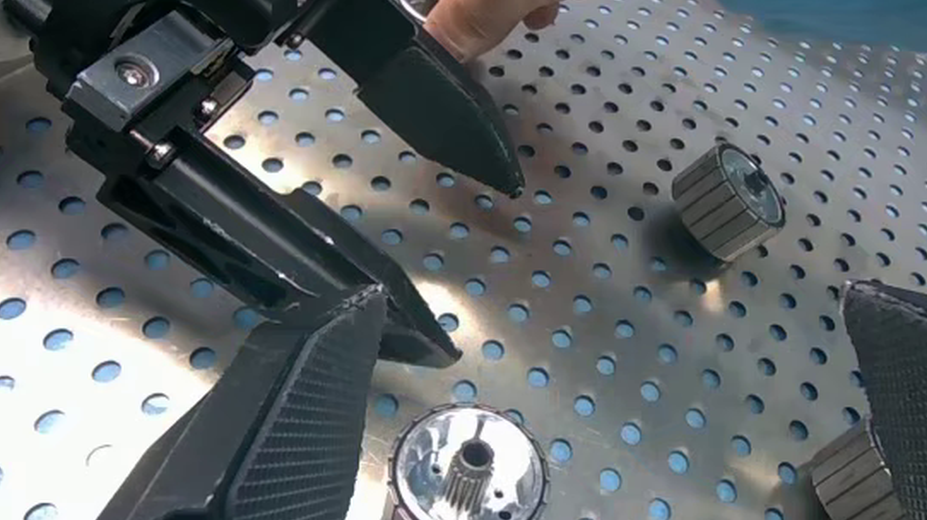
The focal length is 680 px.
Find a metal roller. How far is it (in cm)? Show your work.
Location: (467, 495)
Edges: (389, 491), (540, 512)
Span in pixels = √((540 - 389)² + (512 - 491)²) = 152 px
Physical span ≈ 3.4 cm
Depth = focal length × physical span / span in pixels = 680 × 3.4 / 152 = 15.2 cm
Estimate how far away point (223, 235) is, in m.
0.131
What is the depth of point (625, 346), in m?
0.223
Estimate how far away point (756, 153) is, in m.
0.312
